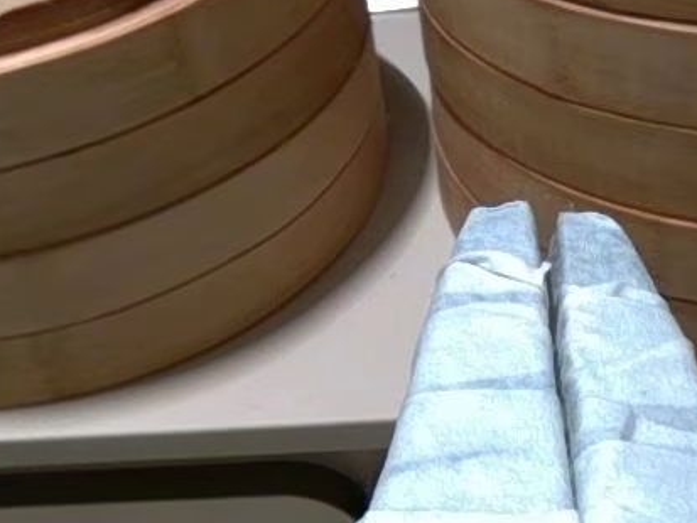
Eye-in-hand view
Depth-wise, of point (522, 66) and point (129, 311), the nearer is point (522, 66).
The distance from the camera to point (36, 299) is 388 mm.
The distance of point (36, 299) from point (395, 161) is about 174 mm.
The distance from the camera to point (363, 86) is 443 mm.
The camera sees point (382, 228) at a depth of 459 mm.
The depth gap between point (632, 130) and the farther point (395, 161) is 169 mm.
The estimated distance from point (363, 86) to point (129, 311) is 129 mm.
